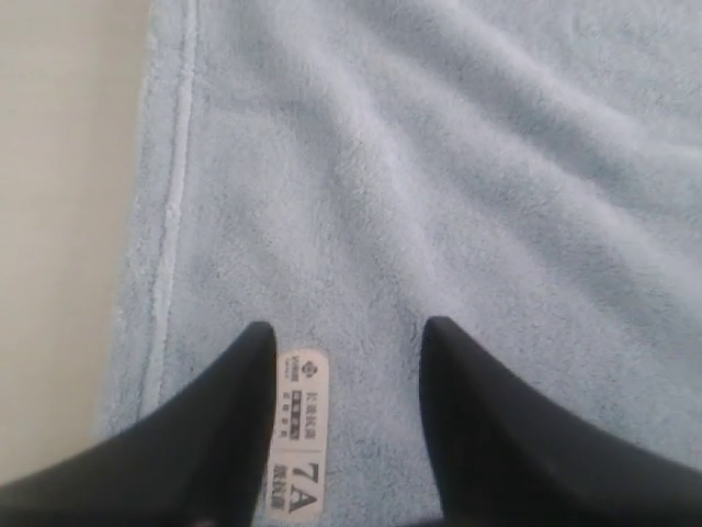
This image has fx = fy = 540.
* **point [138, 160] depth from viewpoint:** 10.2 in
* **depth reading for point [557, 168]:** 10.2 in
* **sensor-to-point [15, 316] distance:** 9.3 in
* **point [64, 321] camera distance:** 9.3 in
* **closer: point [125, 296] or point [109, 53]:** point [125, 296]
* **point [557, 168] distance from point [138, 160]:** 7.9 in
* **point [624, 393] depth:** 9.1 in
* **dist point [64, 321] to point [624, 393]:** 9.5 in
